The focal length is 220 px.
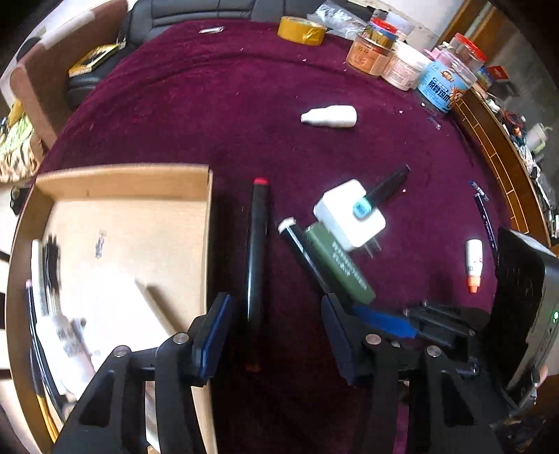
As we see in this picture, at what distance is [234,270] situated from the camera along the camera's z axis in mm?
156

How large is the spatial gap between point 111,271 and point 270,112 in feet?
0.751

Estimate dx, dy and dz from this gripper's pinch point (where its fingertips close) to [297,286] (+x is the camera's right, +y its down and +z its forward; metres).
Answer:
(0.017, 0.000, 0.031)

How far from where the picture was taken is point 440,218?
220 mm

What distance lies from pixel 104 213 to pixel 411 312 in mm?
269

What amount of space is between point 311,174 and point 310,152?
0.029m

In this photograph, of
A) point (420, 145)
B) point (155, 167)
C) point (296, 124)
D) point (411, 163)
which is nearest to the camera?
point (155, 167)

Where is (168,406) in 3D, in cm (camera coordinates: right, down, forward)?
(-3.1, 4.8, 4.2)

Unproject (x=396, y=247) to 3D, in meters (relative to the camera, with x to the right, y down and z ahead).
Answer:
(0.121, 0.006, 0.191)

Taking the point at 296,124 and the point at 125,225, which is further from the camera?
the point at 296,124

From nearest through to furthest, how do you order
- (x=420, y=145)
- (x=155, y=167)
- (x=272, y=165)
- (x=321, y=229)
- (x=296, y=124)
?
(x=155, y=167)
(x=321, y=229)
(x=272, y=165)
(x=296, y=124)
(x=420, y=145)

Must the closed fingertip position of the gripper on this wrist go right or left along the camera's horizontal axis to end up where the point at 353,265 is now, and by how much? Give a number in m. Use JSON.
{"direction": "right", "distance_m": 0.062}

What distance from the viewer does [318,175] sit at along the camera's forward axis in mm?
199

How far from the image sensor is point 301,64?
0.903ft

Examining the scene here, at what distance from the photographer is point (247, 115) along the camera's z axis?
210 mm

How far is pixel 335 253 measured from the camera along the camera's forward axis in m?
0.163

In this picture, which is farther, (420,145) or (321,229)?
(420,145)

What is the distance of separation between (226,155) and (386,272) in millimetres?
186

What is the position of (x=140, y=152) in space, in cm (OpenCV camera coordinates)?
(-13.7, -8.9, 17.2)

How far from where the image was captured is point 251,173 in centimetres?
18.6

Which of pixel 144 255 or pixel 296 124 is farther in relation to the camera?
pixel 296 124

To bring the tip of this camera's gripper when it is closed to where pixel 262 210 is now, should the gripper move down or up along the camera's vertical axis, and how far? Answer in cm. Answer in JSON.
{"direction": "up", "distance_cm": 5.8}

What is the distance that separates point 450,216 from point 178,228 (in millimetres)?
333

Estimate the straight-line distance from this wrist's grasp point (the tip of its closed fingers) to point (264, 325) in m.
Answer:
0.032

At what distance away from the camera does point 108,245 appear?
0.137m

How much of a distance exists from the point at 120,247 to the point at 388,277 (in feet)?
0.772

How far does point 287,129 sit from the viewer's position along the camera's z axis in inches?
8.36
